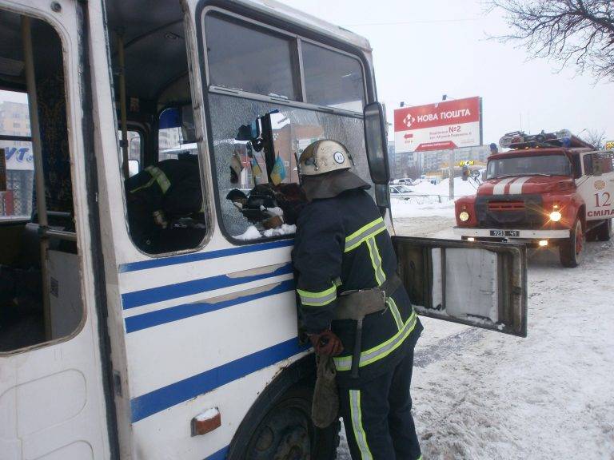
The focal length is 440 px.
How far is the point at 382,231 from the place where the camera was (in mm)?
2391

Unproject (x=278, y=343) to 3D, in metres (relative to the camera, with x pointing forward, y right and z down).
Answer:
(2.13, -0.14, 0.55)

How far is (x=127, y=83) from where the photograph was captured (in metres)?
3.08

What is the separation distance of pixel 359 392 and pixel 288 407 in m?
0.38

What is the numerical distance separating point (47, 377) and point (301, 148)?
5.37ft

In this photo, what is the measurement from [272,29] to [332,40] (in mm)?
490

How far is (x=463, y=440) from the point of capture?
306cm

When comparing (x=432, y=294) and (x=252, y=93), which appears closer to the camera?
(x=252, y=93)

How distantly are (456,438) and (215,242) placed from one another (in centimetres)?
236

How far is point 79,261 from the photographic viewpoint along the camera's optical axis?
156cm

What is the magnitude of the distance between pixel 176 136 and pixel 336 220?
177 centimetres

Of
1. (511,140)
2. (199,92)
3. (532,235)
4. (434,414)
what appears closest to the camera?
(199,92)

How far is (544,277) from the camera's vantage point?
746cm

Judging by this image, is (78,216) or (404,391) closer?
(78,216)

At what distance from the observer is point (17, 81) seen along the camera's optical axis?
287 centimetres

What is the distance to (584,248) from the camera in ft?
31.4

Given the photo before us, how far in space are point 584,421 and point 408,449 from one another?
5.16 ft

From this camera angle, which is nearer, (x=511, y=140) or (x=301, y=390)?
(x=301, y=390)

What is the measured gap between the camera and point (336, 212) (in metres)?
2.14

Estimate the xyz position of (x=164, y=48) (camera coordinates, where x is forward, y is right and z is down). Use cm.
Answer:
(259, -84, -107)

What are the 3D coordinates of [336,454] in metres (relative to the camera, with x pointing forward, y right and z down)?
(2.75, 0.18, 1.41)

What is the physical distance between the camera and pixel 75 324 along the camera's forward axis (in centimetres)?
193

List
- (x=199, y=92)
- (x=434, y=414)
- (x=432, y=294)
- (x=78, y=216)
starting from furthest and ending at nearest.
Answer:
1. (x=434, y=414)
2. (x=432, y=294)
3. (x=199, y=92)
4. (x=78, y=216)
